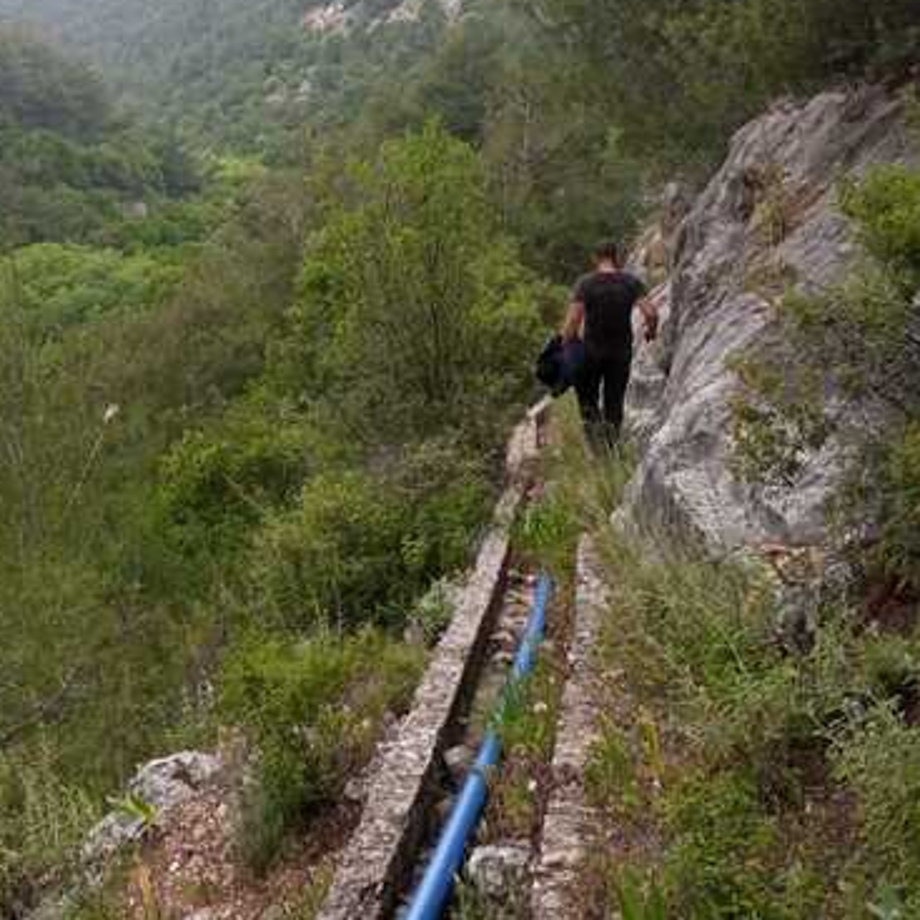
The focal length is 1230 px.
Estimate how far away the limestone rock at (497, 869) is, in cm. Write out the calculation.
Edges: (462, 873), (529, 872)
True size ≈ 24.4 cm
Size in the image = √((529 - 462)² + (873 - 872)²) = 67 px
Depth = focal length × true size / size in the image = 1230 × 24.4 / 67 = 447.9 cm
